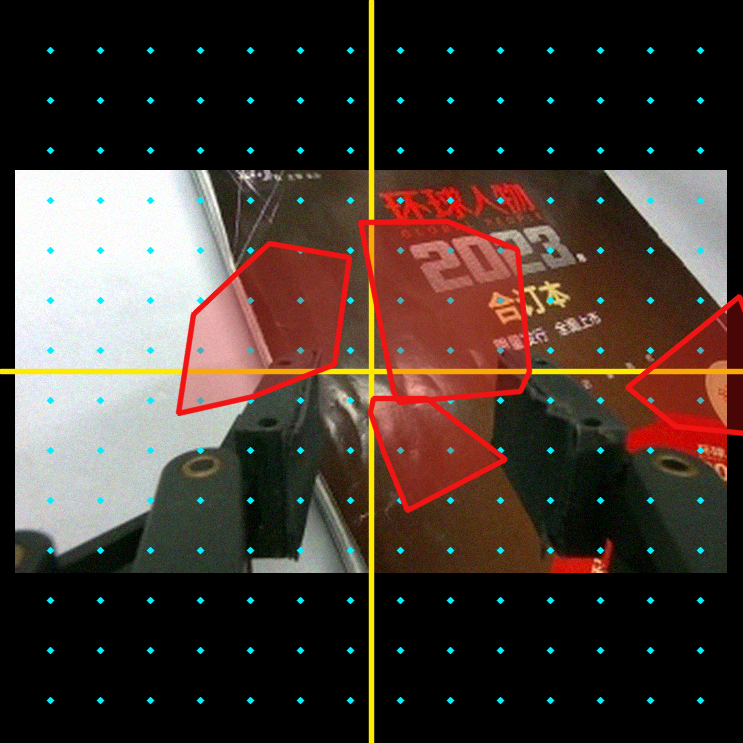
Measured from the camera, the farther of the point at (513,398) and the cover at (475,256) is the cover at (475,256).
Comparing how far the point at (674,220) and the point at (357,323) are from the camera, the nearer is the point at (357,323).
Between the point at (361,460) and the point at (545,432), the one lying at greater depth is the point at (361,460).
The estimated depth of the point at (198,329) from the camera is 137 mm.
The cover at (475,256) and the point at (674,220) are 156 mm apart.
